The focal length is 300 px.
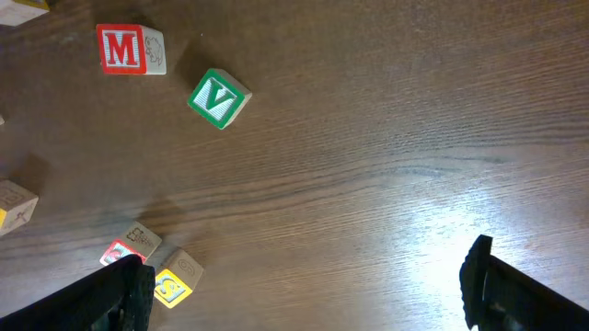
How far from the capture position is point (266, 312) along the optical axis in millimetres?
292

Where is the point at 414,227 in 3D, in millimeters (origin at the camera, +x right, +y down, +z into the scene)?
(107, 55, 260)

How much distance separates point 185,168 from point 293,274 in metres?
0.137

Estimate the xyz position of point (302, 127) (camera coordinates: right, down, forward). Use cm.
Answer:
(0.8, -3.0, 23.7)

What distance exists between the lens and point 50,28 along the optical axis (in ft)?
0.726

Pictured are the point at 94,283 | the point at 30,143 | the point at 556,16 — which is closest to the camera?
the point at 94,283

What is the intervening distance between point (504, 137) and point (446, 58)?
80mm

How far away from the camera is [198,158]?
9.75 inches

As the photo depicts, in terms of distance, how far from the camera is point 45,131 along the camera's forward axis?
245mm

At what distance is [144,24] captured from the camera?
218 mm

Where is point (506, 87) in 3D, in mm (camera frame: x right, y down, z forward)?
(162, -58, 223)

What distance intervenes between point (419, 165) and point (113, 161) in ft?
0.835

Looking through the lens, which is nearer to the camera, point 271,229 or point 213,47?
point 213,47

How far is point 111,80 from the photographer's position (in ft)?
0.758

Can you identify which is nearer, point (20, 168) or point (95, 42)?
point (95, 42)

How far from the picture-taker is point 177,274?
0.249 meters

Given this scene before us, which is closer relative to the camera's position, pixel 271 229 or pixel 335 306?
pixel 271 229

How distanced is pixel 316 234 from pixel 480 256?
18.6 centimetres

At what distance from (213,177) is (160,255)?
94mm

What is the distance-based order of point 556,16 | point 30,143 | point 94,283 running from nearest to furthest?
point 94,283 → point 556,16 → point 30,143

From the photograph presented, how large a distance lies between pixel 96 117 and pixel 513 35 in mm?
324

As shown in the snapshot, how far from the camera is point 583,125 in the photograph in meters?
0.230

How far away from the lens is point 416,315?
0.288 m
